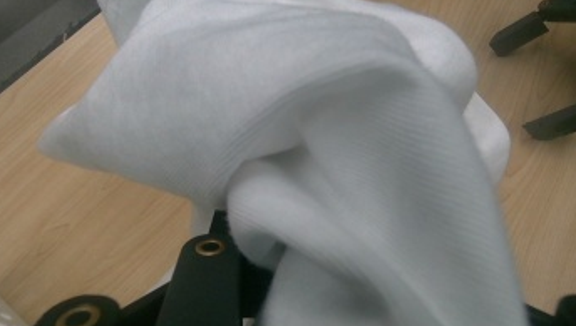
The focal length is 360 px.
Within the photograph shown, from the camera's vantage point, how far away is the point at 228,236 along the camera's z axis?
0.083m

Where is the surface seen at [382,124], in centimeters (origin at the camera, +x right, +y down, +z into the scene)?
(1.7, -0.7, 6.5)

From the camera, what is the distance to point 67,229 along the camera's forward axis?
0.919 feet

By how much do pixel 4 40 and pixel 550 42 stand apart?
167.3 cm

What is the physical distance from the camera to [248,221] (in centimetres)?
7.5

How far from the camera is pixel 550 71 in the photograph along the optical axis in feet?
1.115

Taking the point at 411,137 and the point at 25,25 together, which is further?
the point at 25,25

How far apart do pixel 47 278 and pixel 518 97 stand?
41.2 cm

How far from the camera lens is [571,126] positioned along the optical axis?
0.897ft

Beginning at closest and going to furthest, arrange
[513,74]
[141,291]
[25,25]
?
[141,291] → [513,74] → [25,25]

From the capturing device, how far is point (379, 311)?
2.56 inches

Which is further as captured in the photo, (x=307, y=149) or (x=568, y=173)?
(x=568, y=173)

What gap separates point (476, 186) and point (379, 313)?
0.090 ft

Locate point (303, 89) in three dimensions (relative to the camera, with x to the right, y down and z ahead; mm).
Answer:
(3, -13, 66)

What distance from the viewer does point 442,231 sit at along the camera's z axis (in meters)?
0.063

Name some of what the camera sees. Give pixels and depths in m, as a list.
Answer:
- cloth (312, 136): 0.072 m

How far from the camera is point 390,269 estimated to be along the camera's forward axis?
2.56 inches

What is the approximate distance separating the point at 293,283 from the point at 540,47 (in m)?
0.391
